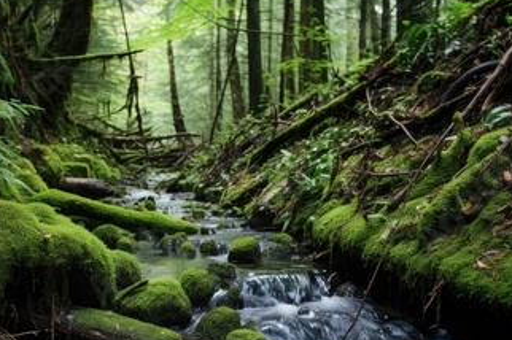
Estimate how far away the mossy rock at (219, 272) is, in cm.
509.8
